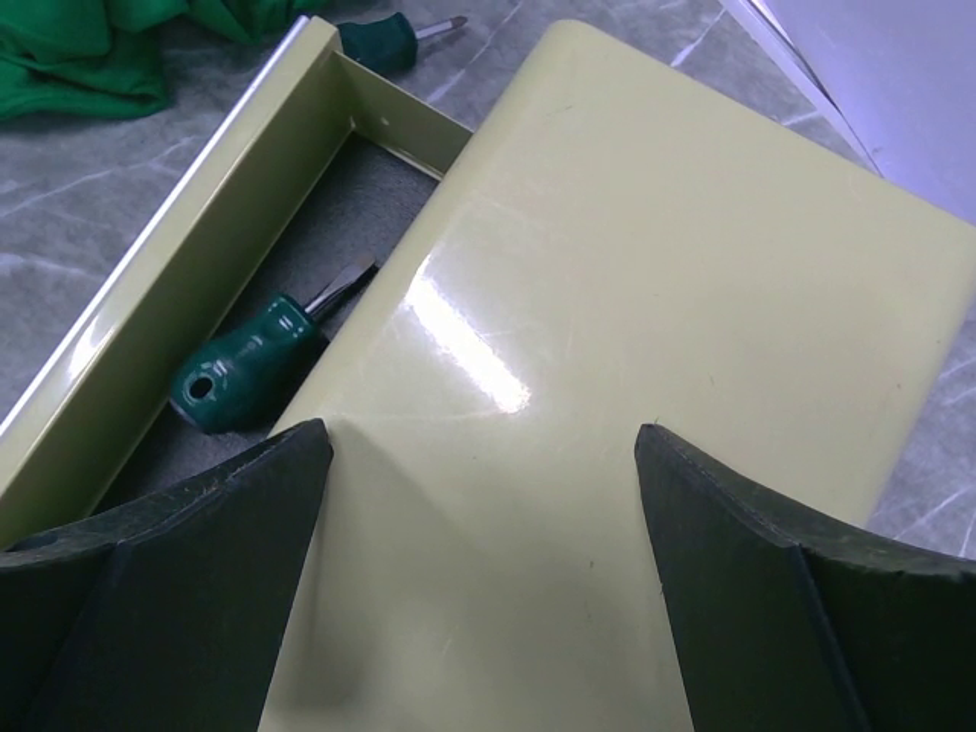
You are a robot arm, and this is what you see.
**Question:** How much lateral travel brings the tool tip in line with the green cloth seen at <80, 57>? Round it.
**Answer:** Probably 22cm to the left.

**Question:** The screwdriver seen at <224, 388>: how far in front of the fingers, along the direction the hand points? Round it.
**Answer:** Close to 5cm.

**Question:** how far is the screwdriver seen at <224, 388> off the gripper centerline, left or right? Round it.
**Answer:** Just about 10cm to the left.

**Question:** How far forward until the jaws are level with the green cloth? Round it.
**Answer:** I'd say 24cm.

